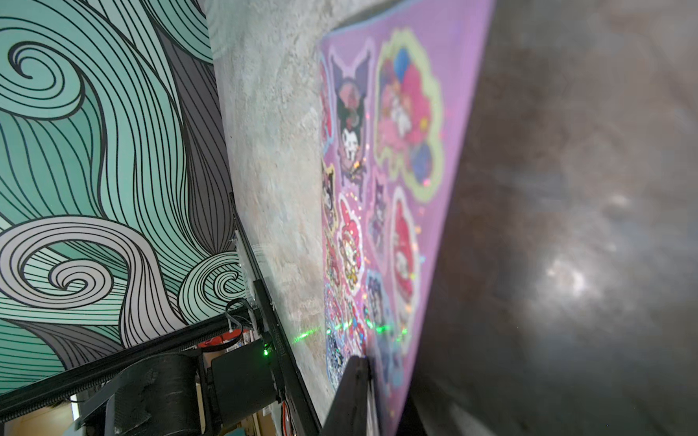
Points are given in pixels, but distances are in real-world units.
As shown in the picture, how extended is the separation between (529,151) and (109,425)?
0.335m

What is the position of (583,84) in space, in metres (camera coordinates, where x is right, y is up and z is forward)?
(0.029, 0.015, 0.030)

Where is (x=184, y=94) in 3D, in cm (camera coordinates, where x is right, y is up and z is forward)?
(-24.0, 17.0, 40.7)

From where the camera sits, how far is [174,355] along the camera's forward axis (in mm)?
268

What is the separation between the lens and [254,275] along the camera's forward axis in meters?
0.372

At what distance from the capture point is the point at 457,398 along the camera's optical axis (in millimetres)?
66

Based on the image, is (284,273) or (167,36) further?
(167,36)

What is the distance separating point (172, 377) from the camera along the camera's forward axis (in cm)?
25.4

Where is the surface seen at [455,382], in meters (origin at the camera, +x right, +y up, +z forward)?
(0.027, -0.038, 0.065)

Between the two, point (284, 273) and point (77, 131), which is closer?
point (284, 273)

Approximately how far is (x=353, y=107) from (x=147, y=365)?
0.302 metres

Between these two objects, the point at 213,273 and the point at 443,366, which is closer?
the point at 443,366

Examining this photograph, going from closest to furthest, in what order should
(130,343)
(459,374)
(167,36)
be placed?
(459,374)
(167,36)
(130,343)

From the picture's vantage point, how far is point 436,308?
6.5 centimetres

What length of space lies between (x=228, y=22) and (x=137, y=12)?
0.219m

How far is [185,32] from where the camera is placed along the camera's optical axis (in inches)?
14.69

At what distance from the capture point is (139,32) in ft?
1.167

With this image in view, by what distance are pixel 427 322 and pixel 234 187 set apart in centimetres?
40.4

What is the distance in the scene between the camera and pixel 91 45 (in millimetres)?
345

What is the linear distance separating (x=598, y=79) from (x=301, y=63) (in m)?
0.108

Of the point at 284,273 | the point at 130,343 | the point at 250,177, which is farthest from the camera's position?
the point at 130,343

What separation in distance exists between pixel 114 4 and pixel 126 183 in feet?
0.719

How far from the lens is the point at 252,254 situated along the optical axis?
379 millimetres
